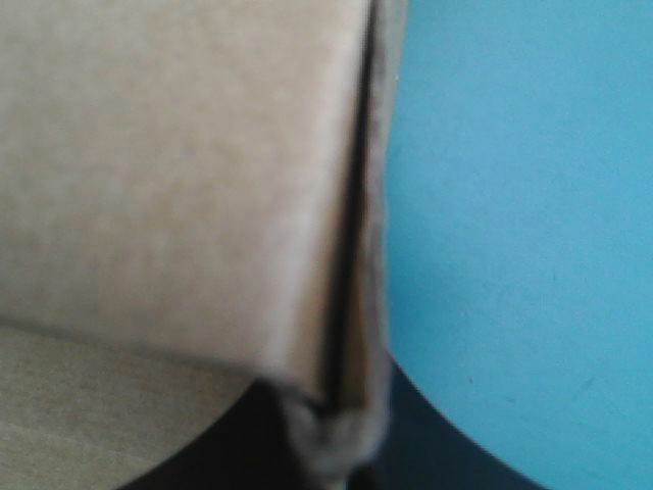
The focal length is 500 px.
- Compute the depth of pixel (395, 97) in camera coordinates. Answer in cm.
= 25
- Camera-to-pixel (651, 279) range, in cm?
= 24
- is pixel (530, 437) further away than 20 cm from cam
= yes
- Give me the depth of pixel (479, 77). Answer in cm.
= 25
- In this photo, does pixel (552, 54) lie less than 40 cm from the point the shot was taken from?
= yes
- From the camera, how far is pixel (468, 430), in cm?
= 25
- From the camera, how far is pixel (492, 309), in cm?
= 25
- How far does pixel (530, 437) sit from pixel (492, 309), in cm?
= 6
